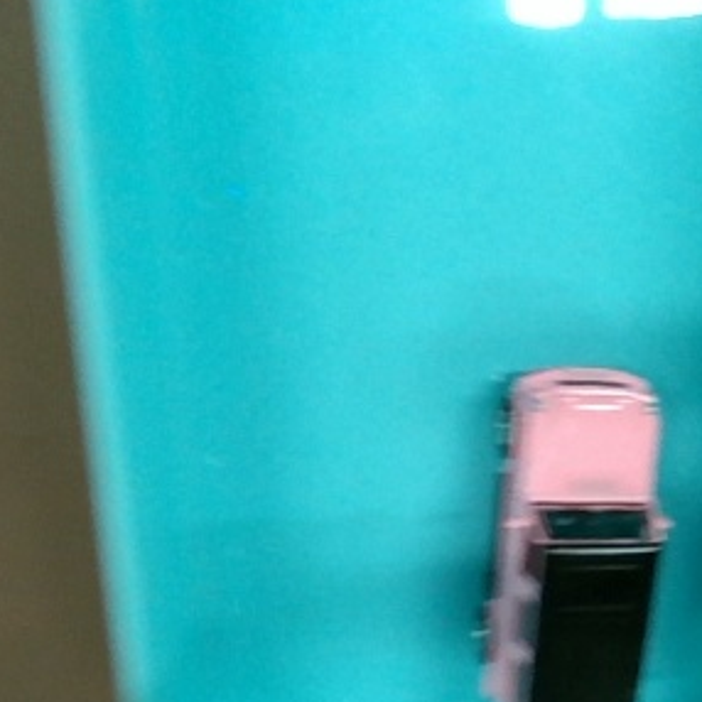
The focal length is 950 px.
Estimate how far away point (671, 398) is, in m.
0.35
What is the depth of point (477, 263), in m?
0.32
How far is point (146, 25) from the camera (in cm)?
28.0
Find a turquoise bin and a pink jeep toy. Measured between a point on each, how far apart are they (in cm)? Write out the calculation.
Turquoise bin: at (396, 153), depth ≈ 30.8 cm
Pink jeep toy: at (580, 526), depth ≈ 31.8 cm
Difference in the image plane ≈ 13.6 cm
Depth difference = 31.8 - 30.8 = 1.0 cm
Total distance = √(difference in the image plane² + depth difference²) = √(13.6² + 1.0²) = 13.6 cm
